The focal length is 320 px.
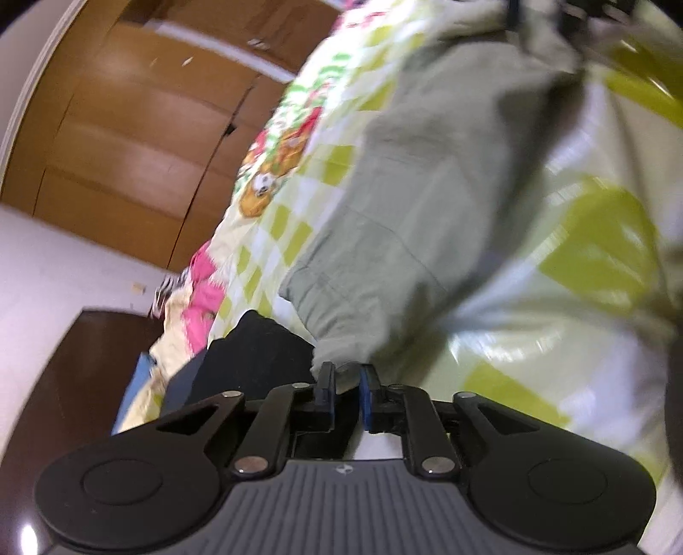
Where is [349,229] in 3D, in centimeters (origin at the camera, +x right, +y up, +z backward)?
(0.4, 5.1, -24.2)

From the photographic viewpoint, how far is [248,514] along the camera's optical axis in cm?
4.5

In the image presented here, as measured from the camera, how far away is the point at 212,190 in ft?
6.771

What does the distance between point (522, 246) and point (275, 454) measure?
0.132 m

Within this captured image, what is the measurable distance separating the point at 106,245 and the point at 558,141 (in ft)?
8.589

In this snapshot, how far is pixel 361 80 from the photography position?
446 mm

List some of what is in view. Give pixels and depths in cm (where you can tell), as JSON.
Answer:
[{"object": "pants", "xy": [427, 205]}, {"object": "wooden wardrobe", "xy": [141, 128], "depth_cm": 166.3}]

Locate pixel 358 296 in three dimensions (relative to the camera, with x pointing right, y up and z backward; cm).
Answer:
(0.9, -0.1, -19.9)

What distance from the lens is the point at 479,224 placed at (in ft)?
0.466

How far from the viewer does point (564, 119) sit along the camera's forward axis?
0.384 feet

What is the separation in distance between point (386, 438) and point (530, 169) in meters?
0.173

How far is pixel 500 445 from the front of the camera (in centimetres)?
6.1

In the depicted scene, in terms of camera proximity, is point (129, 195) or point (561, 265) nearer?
point (561, 265)

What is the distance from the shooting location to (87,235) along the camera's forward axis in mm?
1792

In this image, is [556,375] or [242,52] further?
[242,52]

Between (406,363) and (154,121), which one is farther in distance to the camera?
(154,121)

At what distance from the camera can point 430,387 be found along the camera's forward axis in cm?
15.7

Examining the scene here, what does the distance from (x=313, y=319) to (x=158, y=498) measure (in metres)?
0.183
